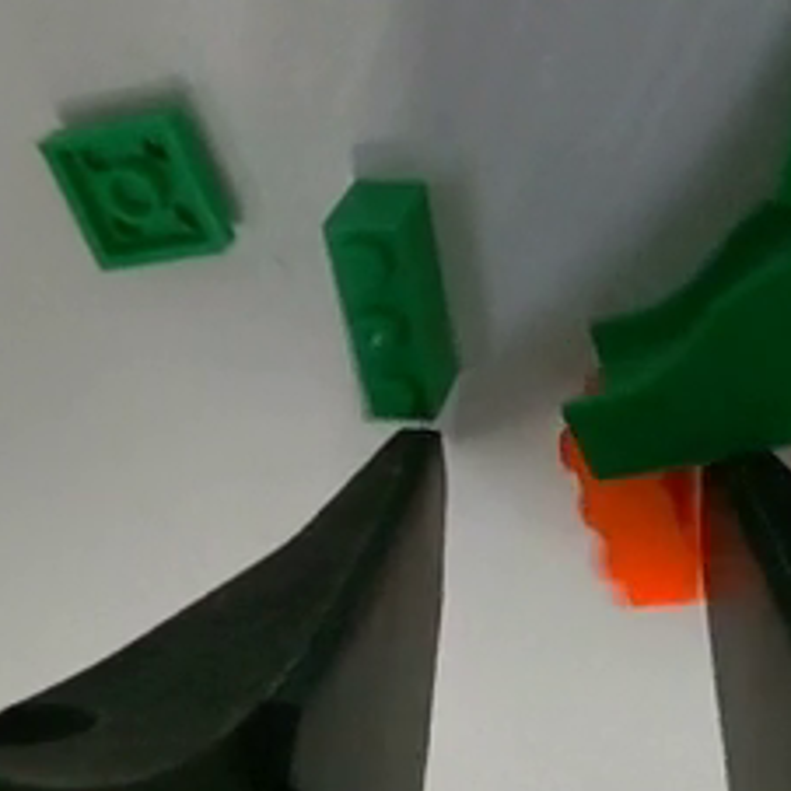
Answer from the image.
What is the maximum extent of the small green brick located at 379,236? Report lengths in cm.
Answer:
Looks like 2.6 cm.
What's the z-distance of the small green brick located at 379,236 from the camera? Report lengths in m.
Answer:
0.133 m or so.
